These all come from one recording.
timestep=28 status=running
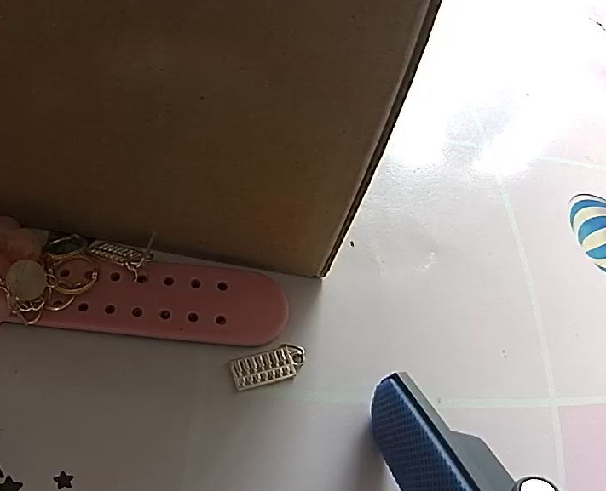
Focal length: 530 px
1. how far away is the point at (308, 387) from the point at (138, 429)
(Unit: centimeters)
4.0 centimeters.
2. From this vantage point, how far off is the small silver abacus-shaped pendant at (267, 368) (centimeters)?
12.0 centimeters.
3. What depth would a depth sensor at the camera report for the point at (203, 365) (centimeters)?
11.7 centimeters.
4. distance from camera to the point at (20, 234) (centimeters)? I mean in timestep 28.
11.0 centimeters.
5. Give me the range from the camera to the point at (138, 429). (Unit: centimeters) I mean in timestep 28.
10.4 centimeters.
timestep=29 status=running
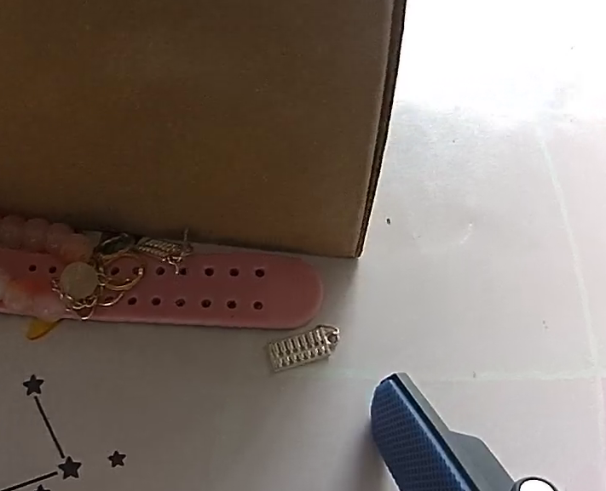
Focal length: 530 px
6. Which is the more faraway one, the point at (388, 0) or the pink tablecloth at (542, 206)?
The pink tablecloth at (542, 206).
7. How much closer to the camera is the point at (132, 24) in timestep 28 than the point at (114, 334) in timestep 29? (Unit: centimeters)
6.0 centimeters.
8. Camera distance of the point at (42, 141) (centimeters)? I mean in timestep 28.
8.8 centimeters.
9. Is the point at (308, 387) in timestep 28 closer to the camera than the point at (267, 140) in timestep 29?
No.
